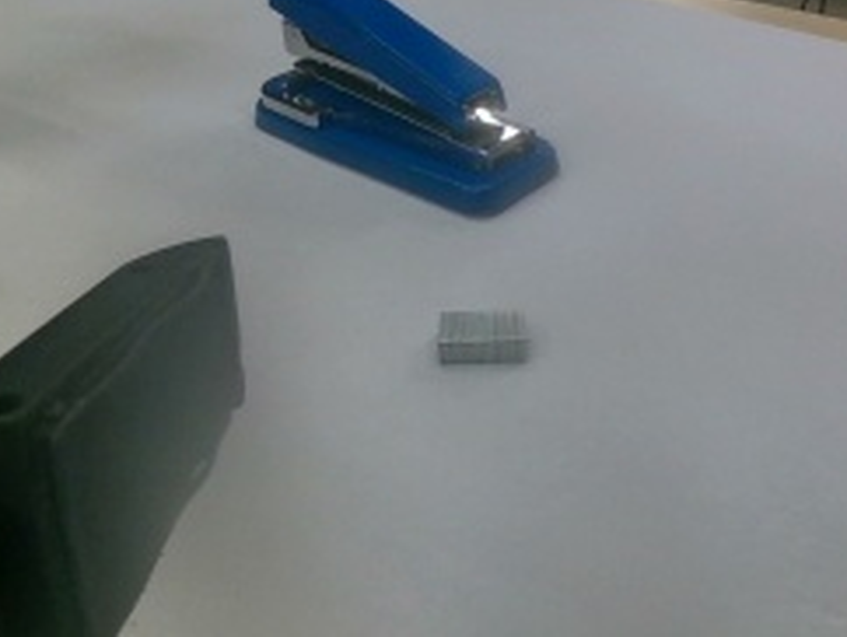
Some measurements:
Judging by the image, how wide do you think the stapler at 386,103 is? Use cm. Tell me briefly. -> The width of the stapler at 386,103 is 5.8 cm.
